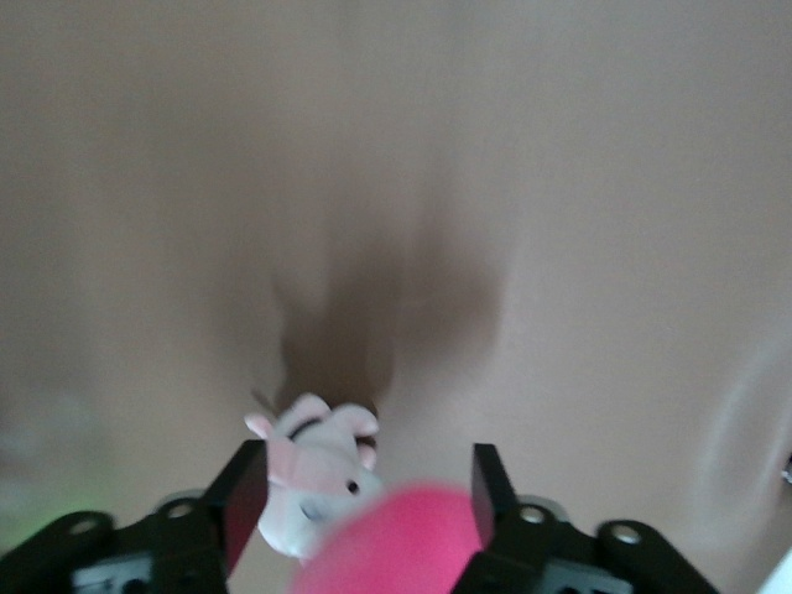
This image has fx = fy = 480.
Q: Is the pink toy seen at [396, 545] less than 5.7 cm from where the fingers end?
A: no
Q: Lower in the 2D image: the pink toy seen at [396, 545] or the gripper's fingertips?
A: the pink toy seen at [396, 545]
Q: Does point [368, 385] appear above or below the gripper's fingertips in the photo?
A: above
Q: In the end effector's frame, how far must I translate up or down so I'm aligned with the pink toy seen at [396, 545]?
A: down: 6.6 cm
